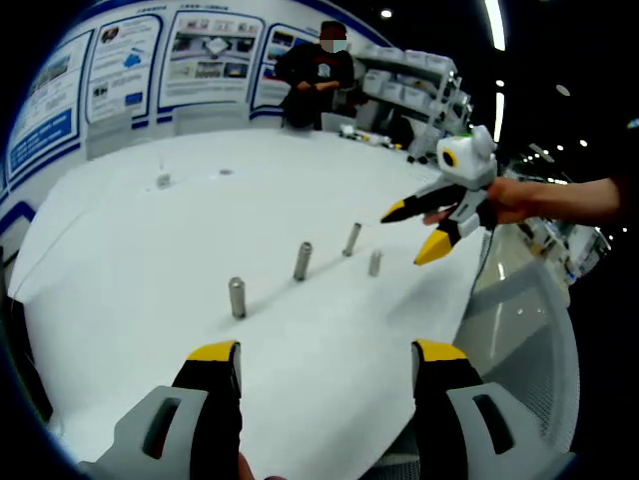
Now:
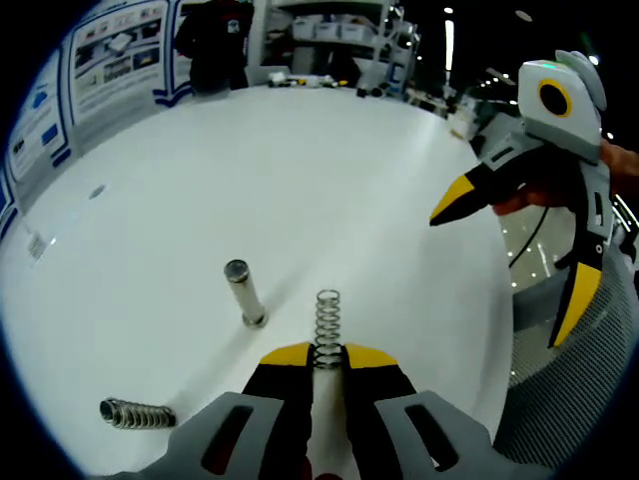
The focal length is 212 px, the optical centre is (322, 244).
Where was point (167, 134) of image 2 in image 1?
[272, 153]
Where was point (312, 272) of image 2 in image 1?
[370, 246]
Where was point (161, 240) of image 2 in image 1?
[297, 214]
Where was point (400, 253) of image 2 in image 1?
[409, 252]
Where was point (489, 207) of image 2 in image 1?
[475, 252]
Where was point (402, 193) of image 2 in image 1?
[418, 230]
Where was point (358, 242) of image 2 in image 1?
[391, 242]
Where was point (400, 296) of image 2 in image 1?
[405, 265]
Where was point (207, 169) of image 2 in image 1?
[314, 190]
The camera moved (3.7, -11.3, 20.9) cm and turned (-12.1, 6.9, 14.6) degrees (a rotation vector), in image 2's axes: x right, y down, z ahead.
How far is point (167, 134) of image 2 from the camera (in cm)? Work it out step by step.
Same point in image 1: (272, 153)
Lens distortion: too large to triangulate
Depth ≈ 35.7 cm
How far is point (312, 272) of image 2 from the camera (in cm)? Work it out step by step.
Same point in image 1: (370, 246)
Lens distortion: small
Corrected for the turn = (370, 246) rotated by (12.1, -6.9, -14.6) degrees = (338, 192)
Disparity in y = 192 − 272 = -80 px
Pixels from centre = 192 − 244 = -52 px
Depth = (focal length × move down − pixels from centre × move ahead) / disparity = (212 × (-11.3) − (-52) × 20.9) / (-80) = (-2395.6 − (-1086.8)) / (-80) = -1308.8 / (-80) = 16.4 cm
